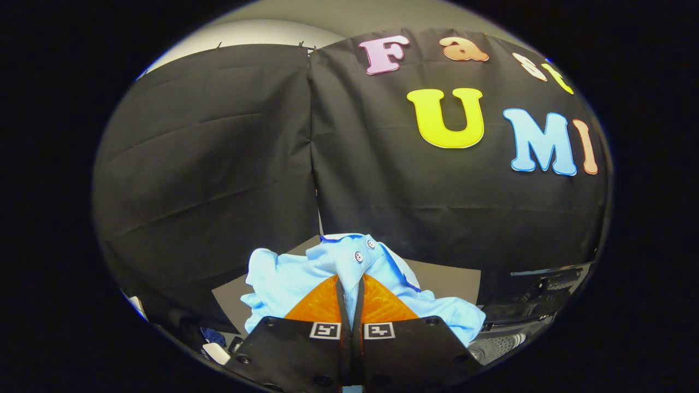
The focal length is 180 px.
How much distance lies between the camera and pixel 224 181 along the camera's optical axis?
0.561m

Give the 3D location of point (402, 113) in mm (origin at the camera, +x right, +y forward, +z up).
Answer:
(210, 653, 447)

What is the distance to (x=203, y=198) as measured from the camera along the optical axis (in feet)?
1.660

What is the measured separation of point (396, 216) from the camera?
31.68 inches

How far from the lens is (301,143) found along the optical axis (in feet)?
2.489

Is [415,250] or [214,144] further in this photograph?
[415,250]

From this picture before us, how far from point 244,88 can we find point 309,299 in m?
0.886

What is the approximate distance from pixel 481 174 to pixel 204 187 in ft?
3.562

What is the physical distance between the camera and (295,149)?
0.750 meters

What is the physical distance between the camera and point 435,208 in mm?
720

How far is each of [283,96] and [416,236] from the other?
0.988 m

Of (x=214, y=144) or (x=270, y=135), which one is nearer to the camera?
(x=214, y=144)

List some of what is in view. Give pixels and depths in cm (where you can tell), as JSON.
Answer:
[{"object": "washing machine", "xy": [524, 305]}, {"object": "light blue shirt", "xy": [284, 281]}, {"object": "perforated grey drum", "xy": [499, 345]}, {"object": "grey panel", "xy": [448, 281], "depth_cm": 23.8}, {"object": "black cloth wall", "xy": [218, 164], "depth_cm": 53.0}]

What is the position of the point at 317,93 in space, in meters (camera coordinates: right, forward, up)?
(-0.178, 0.708, 0.630)

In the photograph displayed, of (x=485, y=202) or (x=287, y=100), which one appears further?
(x=287, y=100)

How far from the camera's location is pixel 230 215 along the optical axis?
0.600 meters

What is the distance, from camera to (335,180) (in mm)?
833

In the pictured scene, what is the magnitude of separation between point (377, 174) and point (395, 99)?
1.339ft
